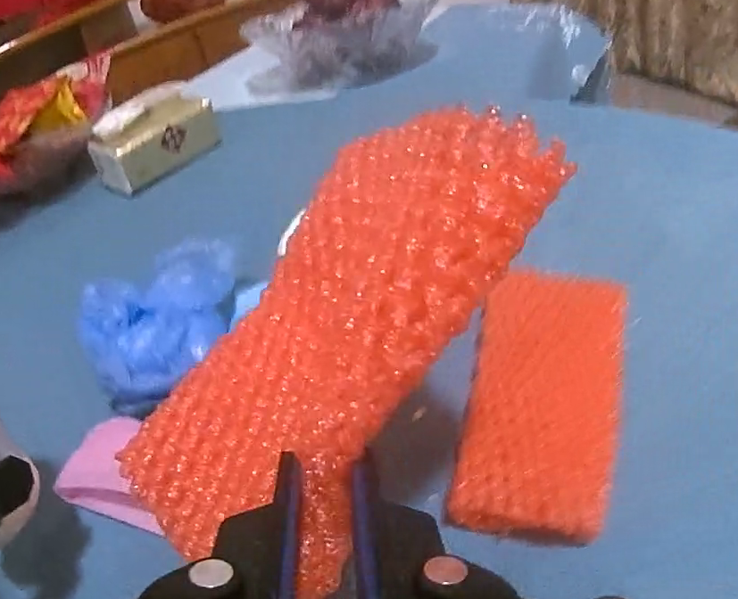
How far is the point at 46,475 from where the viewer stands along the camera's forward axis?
9.48 inches

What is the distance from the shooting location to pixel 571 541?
17.5 cm

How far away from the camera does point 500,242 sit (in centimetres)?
13.0

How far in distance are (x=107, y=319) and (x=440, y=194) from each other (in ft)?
0.641

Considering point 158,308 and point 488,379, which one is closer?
point 488,379

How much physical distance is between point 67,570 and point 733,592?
27.0 centimetres

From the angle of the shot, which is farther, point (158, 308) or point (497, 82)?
point (497, 82)

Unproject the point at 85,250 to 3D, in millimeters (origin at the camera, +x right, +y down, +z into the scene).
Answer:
(-247, -45, 434)

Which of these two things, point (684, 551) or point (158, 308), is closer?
point (684, 551)

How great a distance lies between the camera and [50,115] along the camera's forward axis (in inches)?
21.87

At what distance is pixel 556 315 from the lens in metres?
0.240

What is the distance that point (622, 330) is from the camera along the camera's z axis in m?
0.228

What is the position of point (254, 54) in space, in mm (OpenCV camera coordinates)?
(-198, -445, 908)

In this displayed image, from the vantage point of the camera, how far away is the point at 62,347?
1.074 ft

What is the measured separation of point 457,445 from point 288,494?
0.425 ft

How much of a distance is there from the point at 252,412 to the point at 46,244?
0.433 meters

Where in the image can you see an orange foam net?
[369,299]

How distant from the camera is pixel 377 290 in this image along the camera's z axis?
0.473ft
